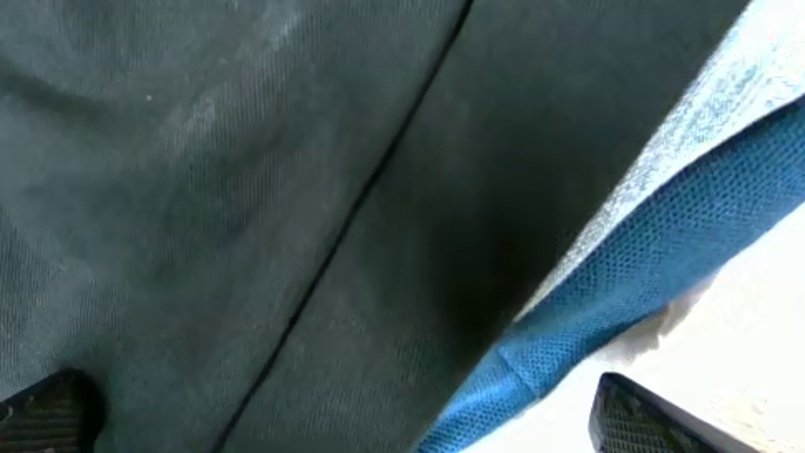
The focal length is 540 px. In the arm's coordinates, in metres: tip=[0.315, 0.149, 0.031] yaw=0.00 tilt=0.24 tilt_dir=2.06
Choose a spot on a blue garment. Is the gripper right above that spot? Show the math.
Blue garment: at (737, 189)
Where the gripper would land: (337, 398)
Offset right in the image ≈ 0.067 m
Offset up in the image ≈ 0.038 m
Image right, in the arm's axes = (cos(yaw), sin(yaw)) = (cos(0.00), sin(0.00)) = (1.000, 0.000)
Image up, in the arm's axes = (-sin(yaw), cos(yaw)) = (0.000, 1.000)
Move = offset right * image right + offset up * image up = 0.067 * (1.000, 0.000) + 0.038 * (0.000, 1.000) = (0.067, 0.038) m
New position = tip + move = (0.315, 0.149) + (0.067, 0.038) = (0.382, 0.187) m
Distance to move = sqrt(0.067^2 + 0.038^2) = 0.077 m
Lined up (within 0.02 m)? 0.077 >= 0.02, so no
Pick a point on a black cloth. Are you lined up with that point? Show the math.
Black cloth: at (226, 143)
Where the gripper would land: (337, 398)
Offset right in the image ≈ -0.014 m
Offset up in the image ≈ 0.047 m
Image right, in the arm's axes = (cos(yaw), sin(yaw)) = (cos(0.00), sin(0.00)) = (1.000, 0.000)
Image up, in the arm's axes = (-sin(yaw), cos(yaw)) = (0.000, 1.000)
Move = offset right * image right + offset up * image up = -0.014 * (1.000, 0.000) + 0.047 * (0.000, 1.000) = (-0.014, 0.047) m
New position = tip + move = (0.315, 0.149) + (-0.014, 0.047) = (0.301, 0.196) m
Distance to move = sqrt((-0.014)^2 + 0.047^2) = 0.049 m
Lined up (within 0.02 m)? 0.049 >= 0.02, so no
